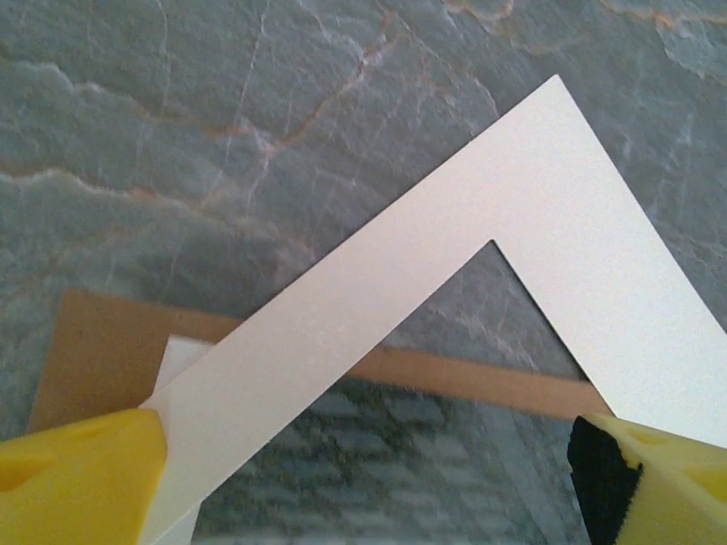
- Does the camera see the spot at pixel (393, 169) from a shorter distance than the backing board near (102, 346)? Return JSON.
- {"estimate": false}
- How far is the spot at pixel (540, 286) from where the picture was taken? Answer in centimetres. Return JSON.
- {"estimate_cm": 12.8}
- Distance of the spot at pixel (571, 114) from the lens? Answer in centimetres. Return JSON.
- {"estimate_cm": 13.3}
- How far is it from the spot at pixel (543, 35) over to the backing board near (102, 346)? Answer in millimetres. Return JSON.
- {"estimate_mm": 144}
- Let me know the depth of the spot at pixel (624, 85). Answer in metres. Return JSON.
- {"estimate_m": 0.140}
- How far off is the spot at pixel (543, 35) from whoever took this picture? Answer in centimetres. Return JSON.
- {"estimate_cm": 13.1}
